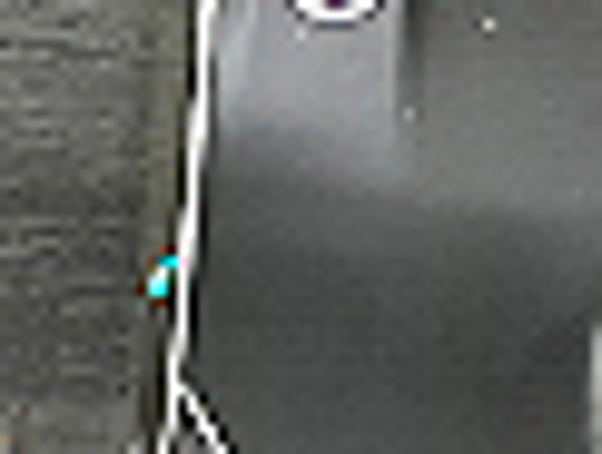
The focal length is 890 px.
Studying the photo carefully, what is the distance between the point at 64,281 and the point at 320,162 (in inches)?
12.83

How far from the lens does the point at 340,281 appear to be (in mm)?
402

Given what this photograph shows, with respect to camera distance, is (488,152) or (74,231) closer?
(488,152)

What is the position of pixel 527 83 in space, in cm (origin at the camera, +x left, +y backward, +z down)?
(-11.0, -42.0, -7.0)

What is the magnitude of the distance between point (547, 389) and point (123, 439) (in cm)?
37.6

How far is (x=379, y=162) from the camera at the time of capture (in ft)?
1.334

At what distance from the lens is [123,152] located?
2.187 ft

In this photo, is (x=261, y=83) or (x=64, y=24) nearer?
(x=261, y=83)

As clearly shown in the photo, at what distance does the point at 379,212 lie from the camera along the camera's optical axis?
40.6 cm

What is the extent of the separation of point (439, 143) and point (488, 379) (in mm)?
114

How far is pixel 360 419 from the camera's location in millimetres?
399

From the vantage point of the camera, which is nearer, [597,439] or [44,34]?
[597,439]

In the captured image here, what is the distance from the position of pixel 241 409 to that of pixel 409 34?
188 mm

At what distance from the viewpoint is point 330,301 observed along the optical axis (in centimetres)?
40.1

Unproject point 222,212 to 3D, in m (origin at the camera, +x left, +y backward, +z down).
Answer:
(0.033, -0.397, -0.006)

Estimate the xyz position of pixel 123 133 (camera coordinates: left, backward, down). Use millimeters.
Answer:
(127, -666, -68)

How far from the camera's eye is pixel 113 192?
0.667 meters

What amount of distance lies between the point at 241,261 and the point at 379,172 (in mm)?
75

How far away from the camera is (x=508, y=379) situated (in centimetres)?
40.8

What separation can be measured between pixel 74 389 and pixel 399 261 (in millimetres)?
356

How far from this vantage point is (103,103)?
2.173ft
